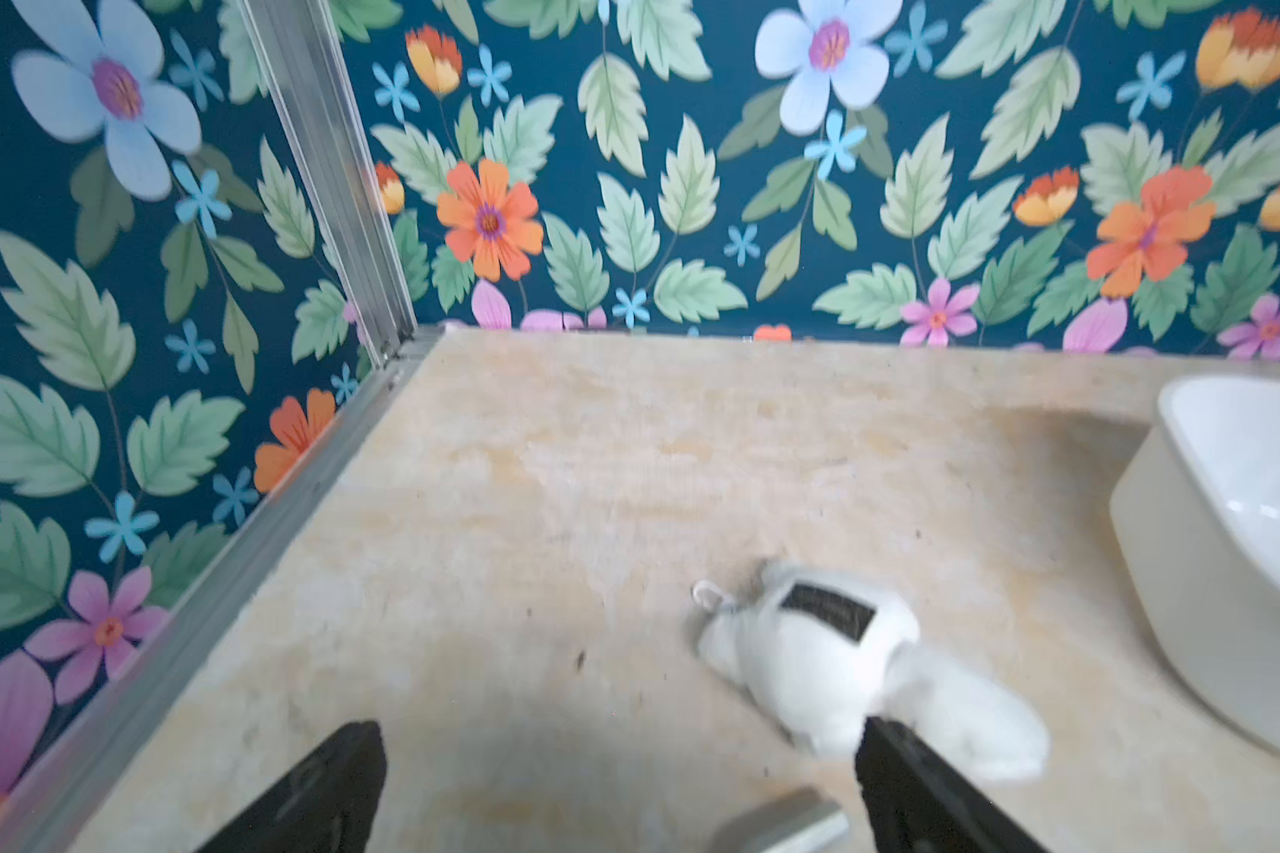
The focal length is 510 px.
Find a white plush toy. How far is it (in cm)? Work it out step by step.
Location: (828, 659)
Opposite edges: (807, 751), (917, 621)
Apparent size = √((917 - 807)² + (751 - 621)²) = 170 px
Physical size ≈ 5.9 cm
Distance from the camera = focal length × physical size / apparent size = 510 × 5.9 / 170 = 17.7 cm
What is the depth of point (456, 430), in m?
0.341
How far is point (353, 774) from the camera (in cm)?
8.2
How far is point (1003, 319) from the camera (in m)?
0.406
